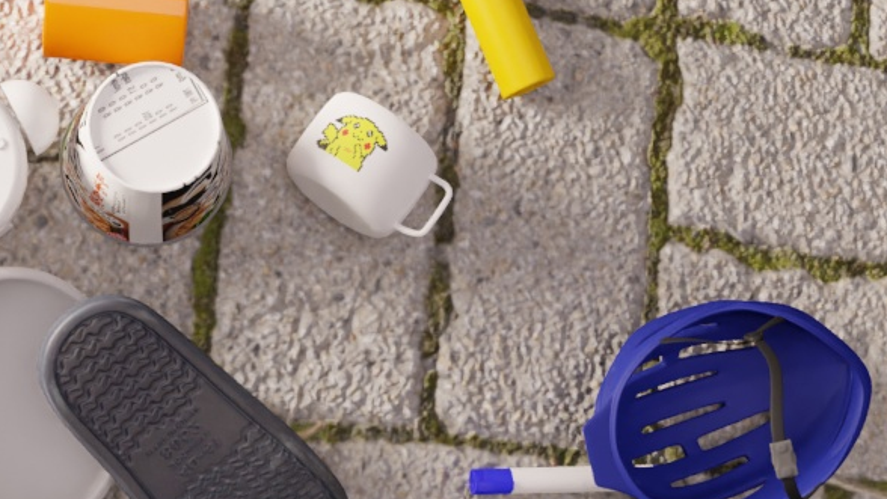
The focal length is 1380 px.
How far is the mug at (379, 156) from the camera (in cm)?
97.7
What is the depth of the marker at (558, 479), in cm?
100.7
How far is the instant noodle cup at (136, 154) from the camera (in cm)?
94.0
